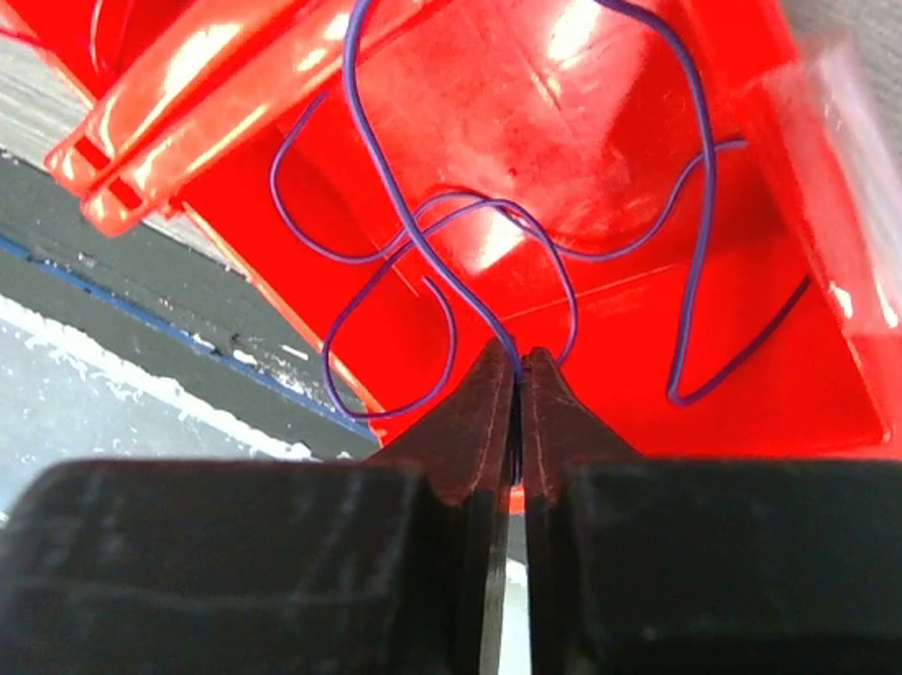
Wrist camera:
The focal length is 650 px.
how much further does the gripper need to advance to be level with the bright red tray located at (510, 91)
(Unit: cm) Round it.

7 centimetres

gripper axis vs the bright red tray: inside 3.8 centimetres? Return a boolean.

true

